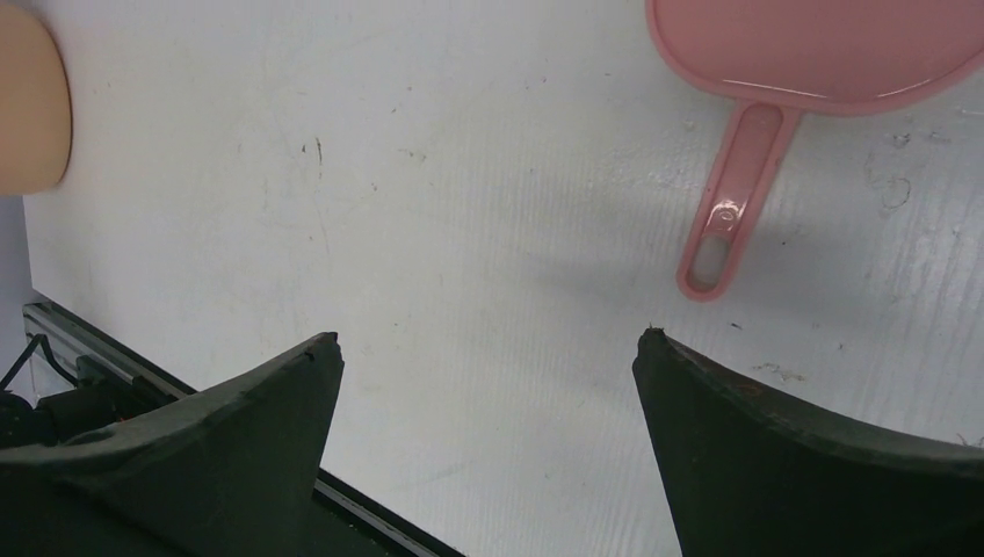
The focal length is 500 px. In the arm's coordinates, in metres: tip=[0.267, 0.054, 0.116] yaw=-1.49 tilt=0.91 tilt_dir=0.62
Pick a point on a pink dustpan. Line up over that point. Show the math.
Pink dustpan: at (831, 57)
Where the gripper would land: (609, 295)
Error right in the image ≈ 0.080 m
Error up in the image ≈ 0.093 m
Image right, in the arm's axes = (cos(yaw), sin(yaw)) = (cos(-1.49), sin(-1.49)) = (0.081, -0.997)
Image up, in the arm's axes = (-sin(yaw), cos(yaw)) = (0.997, 0.081)
Move = error right × image right + error up × image up = 0.080 × (0.081, -0.997) + 0.093 × (0.997, 0.081) = (0.099, -0.072) m
Goal = tip + move = (0.267, 0.054) + (0.099, -0.072) = (0.366, -0.018) m
Length of the move = √(0.099² + (-0.072)²) = 0.122 m
Lined up already (within 0.02 m)? 0.122 ≥ 0.02, so no
